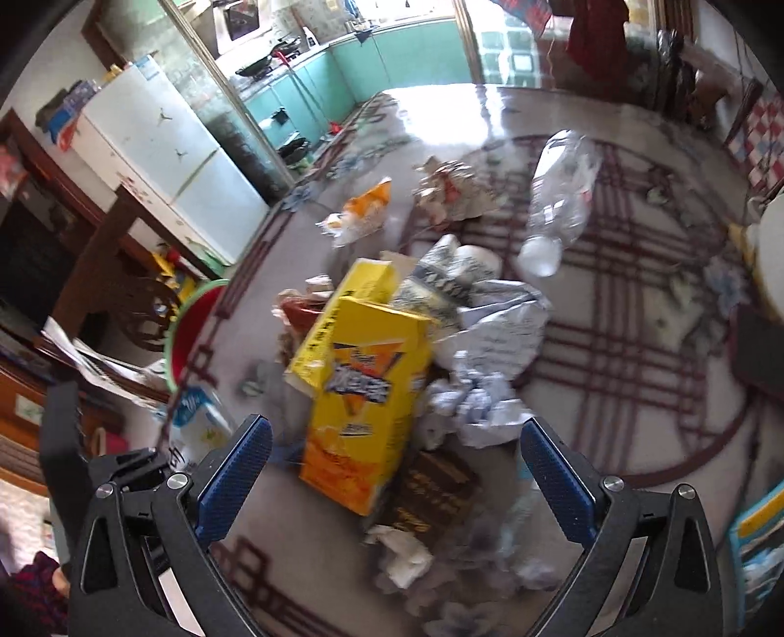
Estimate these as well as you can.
Which horizontal direction does the plastic bottle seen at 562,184 take toward the yellow box seen at 379,348 in this image, right or left? Answer: Left
Direction in the image for moving the plastic bottle to the yellow box seen at 379,348? Answer up or down. Answer: Down
Would the yellow box seen at 379,348 be narrow enough to fit between fingers spread 80 millimetres apart? Answer: Yep
